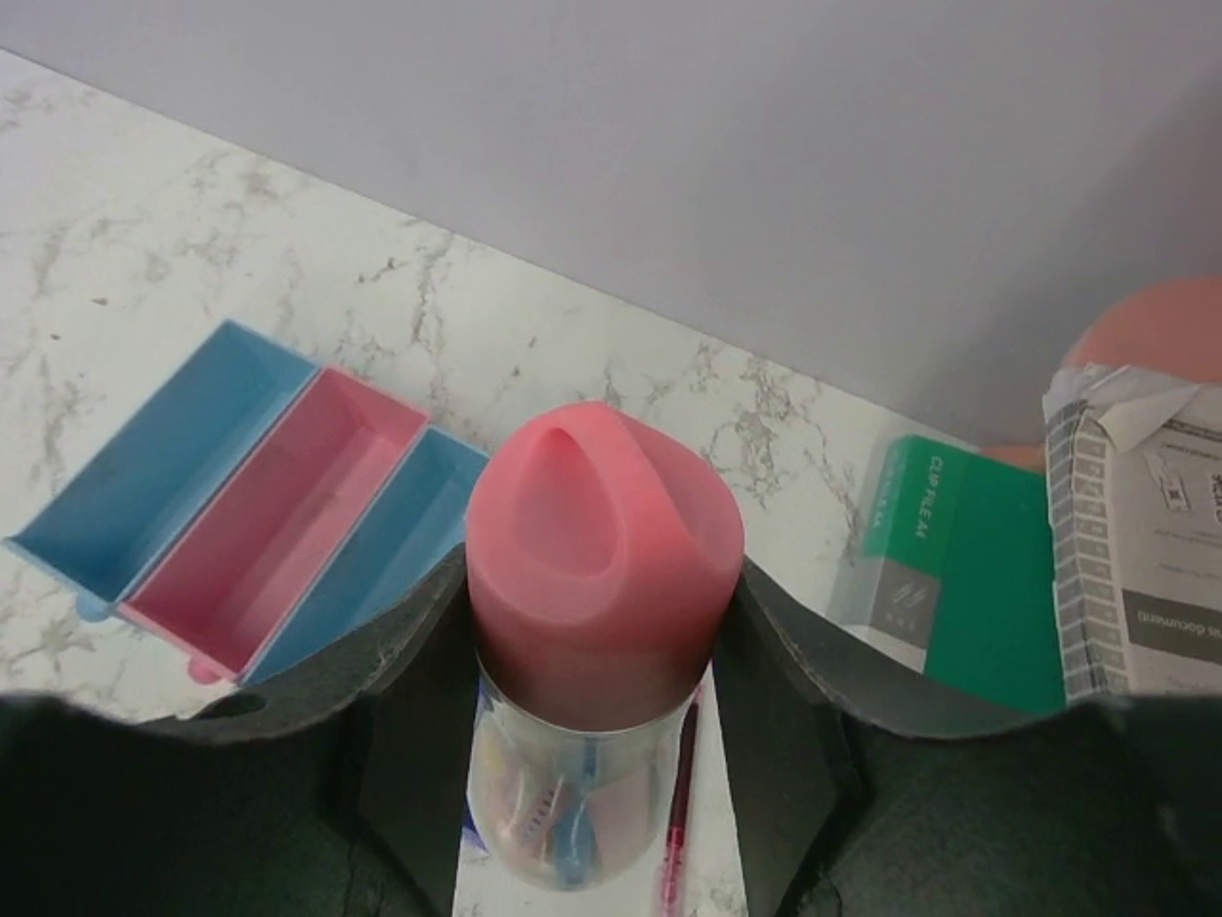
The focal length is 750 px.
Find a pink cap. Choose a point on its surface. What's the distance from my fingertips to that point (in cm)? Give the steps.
Where the fingertips would meet: at (598, 564), depth: about 14.9 cm
Pink cap: at (604, 533), depth: about 10.4 cm
Ahead = object depth - fingertip depth = 10.4 - 14.9 = -4.5 cm
Right of the fingertips: about 0.1 cm
Down from the fingertips: about -1.0 cm
Distance = sqrt(ahead^2 + right^2 + down^2) = sqrt((-4.5)^2 + 0.1^2 + (-1.0)^2) = 4.6 cm
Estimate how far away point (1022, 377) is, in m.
0.440
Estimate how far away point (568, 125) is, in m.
0.435
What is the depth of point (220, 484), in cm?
39.2
